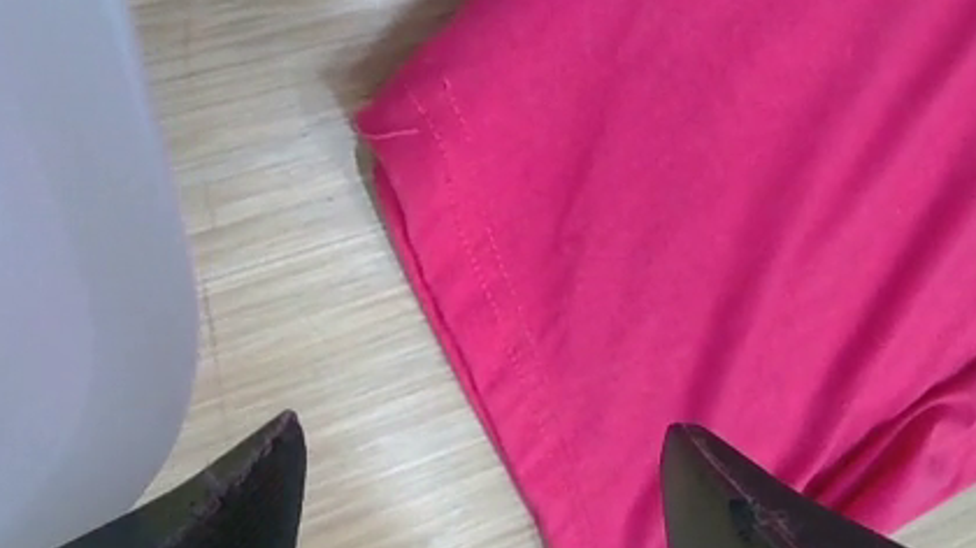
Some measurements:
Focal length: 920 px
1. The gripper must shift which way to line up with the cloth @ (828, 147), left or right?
right
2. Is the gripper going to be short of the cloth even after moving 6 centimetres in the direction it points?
yes
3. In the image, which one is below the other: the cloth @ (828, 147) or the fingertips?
the fingertips
